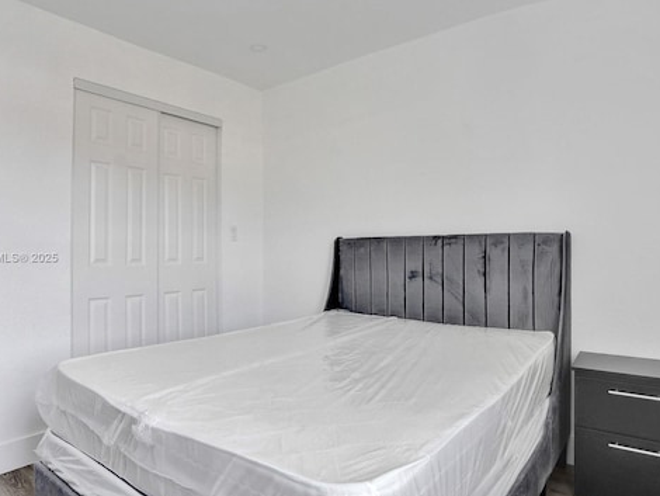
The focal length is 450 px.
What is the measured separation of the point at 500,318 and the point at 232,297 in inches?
84.0

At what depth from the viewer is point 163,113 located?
3.25 meters

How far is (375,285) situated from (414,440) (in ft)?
6.59

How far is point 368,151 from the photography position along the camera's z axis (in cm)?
325

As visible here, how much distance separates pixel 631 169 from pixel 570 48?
2.43 ft

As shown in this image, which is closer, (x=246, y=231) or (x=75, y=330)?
(x=75, y=330)

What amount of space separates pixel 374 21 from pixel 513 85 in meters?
0.91

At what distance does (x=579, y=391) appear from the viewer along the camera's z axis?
6.69 feet

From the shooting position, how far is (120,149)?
2.99 metres

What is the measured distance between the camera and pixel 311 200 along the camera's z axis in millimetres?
3605

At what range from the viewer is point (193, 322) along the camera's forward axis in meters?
3.44

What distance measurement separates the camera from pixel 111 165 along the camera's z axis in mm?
2945

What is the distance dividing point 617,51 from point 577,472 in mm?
2095

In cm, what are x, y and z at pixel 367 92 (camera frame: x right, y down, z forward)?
(27, -112, 326)

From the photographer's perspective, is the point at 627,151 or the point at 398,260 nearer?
the point at 627,151

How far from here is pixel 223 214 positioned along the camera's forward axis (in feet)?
12.0

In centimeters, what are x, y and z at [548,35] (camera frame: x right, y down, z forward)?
(122, -118, 253)

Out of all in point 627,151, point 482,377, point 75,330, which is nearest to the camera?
point 482,377

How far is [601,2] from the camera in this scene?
93.8 inches

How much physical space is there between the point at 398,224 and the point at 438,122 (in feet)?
2.32

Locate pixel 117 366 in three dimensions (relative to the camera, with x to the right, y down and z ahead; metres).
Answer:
(-0.78, 0.43, 1.62)

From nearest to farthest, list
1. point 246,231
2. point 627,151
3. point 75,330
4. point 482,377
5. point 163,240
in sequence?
point 482,377, point 627,151, point 75,330, point 163,240, point 246,231

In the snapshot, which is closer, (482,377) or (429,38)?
(482,377)
